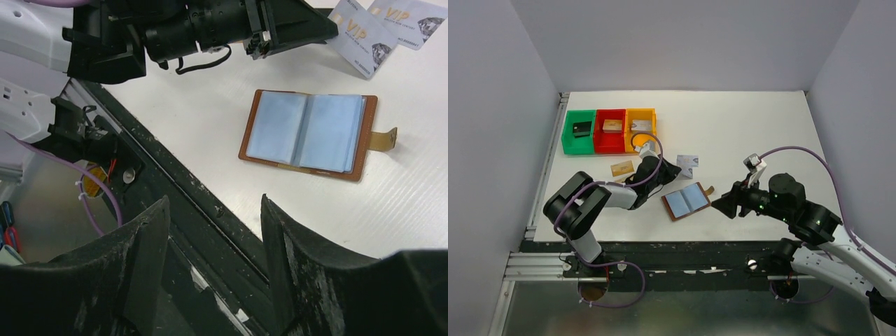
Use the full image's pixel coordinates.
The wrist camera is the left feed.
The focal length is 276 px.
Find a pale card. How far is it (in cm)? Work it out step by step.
Location: (359, 32)
Edges: (330, 12), (385, 60)
Apparent span = √((385 - 330)² + (60 - 12)²) = 73 px
True span ≈ 8.7 cm
Depth = focal length × true span / apparent span = 276 × 8.7 / 73 = 32.9 cm
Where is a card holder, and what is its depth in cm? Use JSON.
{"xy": [308, 134], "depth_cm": 34.2}
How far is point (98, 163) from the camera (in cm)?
52.1
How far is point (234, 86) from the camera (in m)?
0.430
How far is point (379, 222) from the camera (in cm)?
29.6
